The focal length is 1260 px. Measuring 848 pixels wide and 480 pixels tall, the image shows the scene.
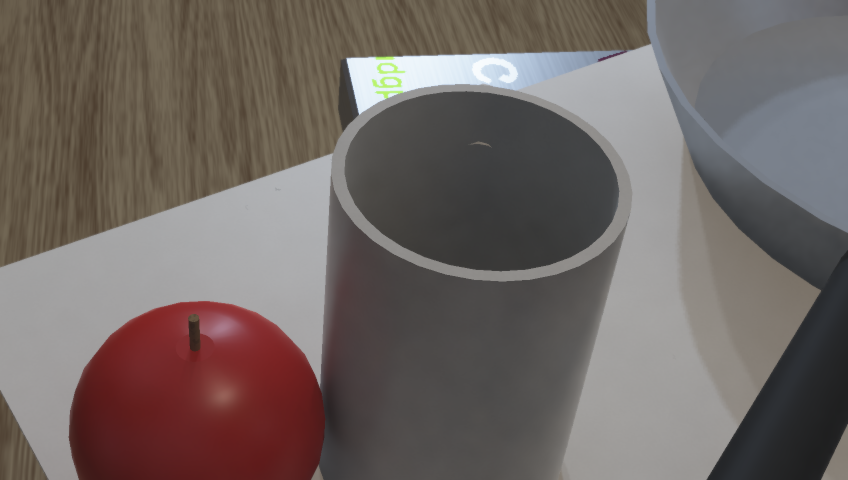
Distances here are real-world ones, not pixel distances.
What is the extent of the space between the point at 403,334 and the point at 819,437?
0.100 metres

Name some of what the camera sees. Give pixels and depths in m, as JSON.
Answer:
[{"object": "mug", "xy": [454, 332], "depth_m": 0.272}]

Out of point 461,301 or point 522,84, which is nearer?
point 461,301

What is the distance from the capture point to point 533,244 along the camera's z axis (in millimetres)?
334

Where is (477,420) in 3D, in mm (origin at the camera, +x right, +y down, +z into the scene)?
(12, 42, 292)

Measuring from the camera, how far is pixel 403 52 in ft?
5.964

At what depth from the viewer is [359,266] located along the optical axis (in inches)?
10.86

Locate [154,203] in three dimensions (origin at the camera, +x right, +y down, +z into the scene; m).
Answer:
(-0.329, -0.045, 1.537)

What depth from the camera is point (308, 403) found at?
0.306 metres

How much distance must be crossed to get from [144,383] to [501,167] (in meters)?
0.104

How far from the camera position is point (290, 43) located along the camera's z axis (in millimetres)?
1809

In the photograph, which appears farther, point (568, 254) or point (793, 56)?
point (793, 56)

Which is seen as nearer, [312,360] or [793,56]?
[312,360]

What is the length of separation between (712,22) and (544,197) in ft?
0.692

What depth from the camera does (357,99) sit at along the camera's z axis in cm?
47.3

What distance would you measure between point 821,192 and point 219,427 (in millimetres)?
254

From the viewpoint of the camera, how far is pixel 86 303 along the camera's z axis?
1.257 ft

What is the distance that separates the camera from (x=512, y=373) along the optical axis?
283 mm
